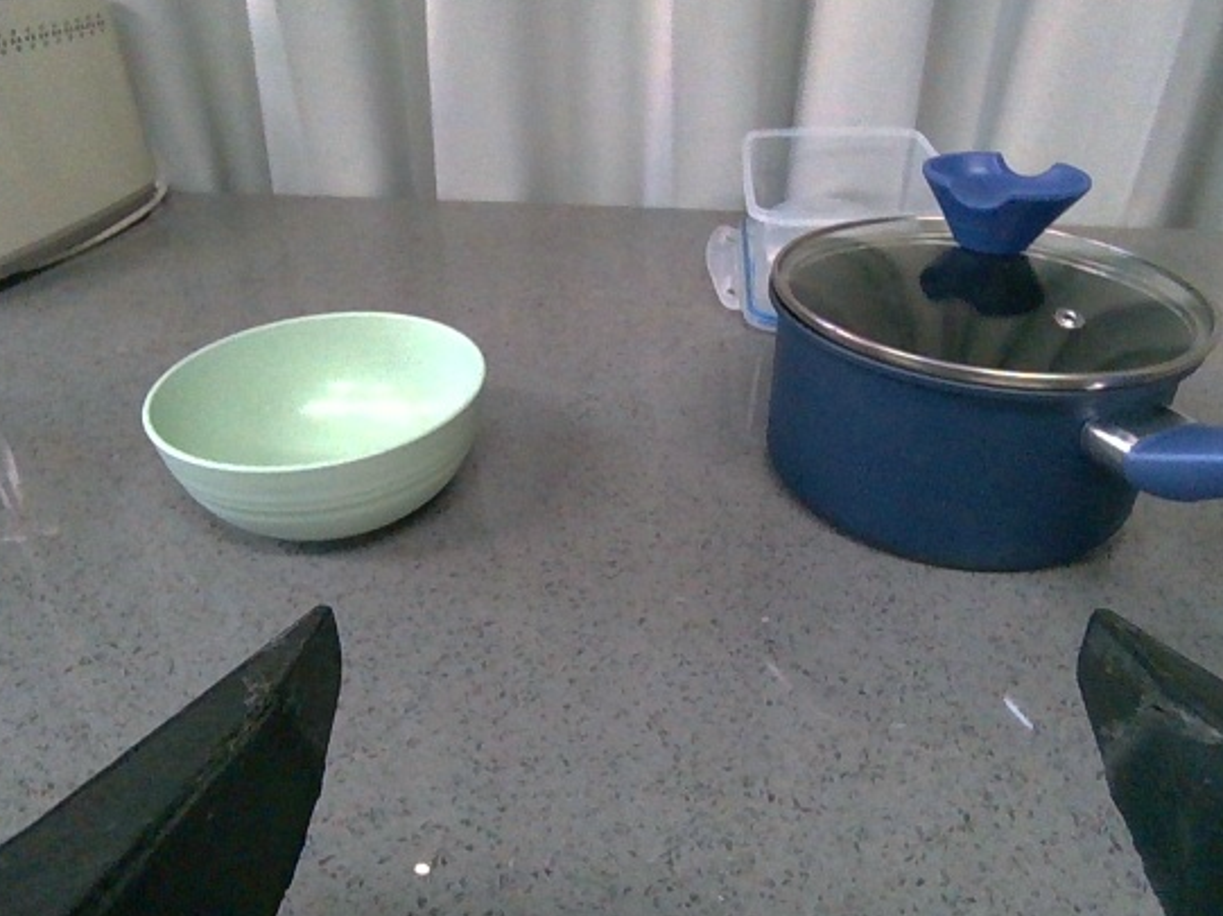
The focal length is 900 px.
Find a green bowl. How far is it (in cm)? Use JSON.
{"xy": [308, 428], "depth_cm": 42.3}
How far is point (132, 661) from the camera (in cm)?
31.0
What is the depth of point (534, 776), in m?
0.27
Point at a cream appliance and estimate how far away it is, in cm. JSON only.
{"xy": [21, 152], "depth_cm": 61.3}
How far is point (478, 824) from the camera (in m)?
0.26
